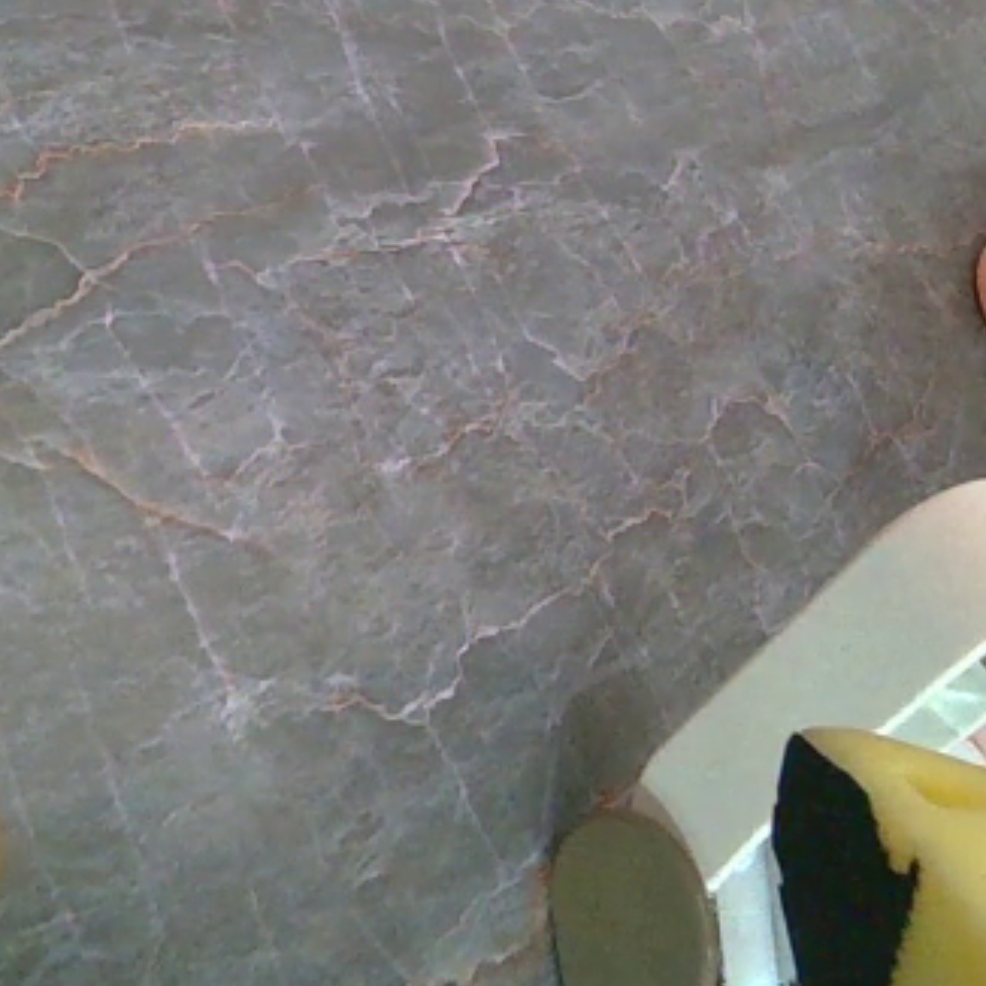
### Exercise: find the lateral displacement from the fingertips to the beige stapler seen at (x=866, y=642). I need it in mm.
Right 50 millimetres.

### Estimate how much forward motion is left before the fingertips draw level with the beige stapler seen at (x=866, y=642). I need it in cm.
2.8 centimetres.

